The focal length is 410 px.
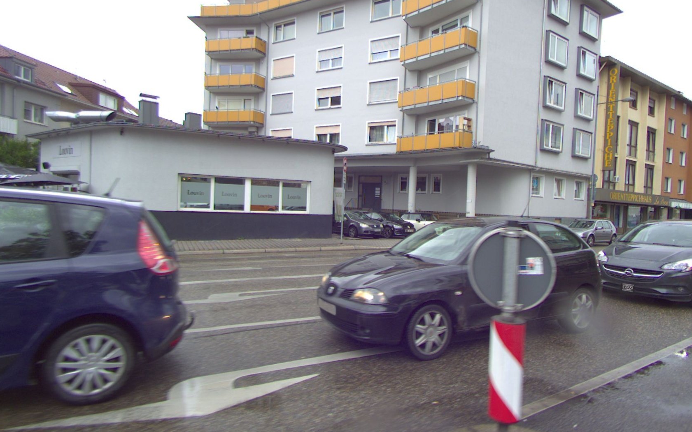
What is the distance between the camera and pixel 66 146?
17633 mm

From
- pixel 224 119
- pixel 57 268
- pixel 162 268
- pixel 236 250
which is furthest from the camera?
pixel 224 119

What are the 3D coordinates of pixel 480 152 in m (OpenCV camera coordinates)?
(7.60, -3.46, 22.79)

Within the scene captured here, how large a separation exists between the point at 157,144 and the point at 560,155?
25.1 meters

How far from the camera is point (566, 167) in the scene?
27841 millimetres

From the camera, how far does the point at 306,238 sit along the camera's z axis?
16.9 m

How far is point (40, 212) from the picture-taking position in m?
3.09

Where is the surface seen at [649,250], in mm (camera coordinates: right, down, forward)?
(5316, 587, 7061)

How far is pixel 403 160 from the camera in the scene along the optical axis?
2703cm

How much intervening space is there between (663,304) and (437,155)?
1917 cm

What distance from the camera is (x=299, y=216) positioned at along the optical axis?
59.2ft

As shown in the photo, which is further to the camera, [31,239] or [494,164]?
[494,164]

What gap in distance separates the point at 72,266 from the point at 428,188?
28.8 meters

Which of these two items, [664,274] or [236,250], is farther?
[236,250]

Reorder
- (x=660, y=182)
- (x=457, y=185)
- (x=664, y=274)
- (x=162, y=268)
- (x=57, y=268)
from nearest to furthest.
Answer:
(x=57, y=268) < (x=162, y=268) < (x=664, y=274) < (x=457, y=185) < (x=660, y=182)

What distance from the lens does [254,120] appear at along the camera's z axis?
1292 inches

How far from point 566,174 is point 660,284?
80.9 ft

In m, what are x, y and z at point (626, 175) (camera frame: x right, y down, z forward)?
(25.00, -3.45, 35.82)

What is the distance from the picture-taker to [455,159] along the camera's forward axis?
24.1 meters

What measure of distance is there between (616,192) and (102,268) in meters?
36.9

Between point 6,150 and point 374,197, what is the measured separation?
2515 centimetres

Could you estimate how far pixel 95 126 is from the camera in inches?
633

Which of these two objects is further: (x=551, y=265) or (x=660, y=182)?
(x=660, y=182)
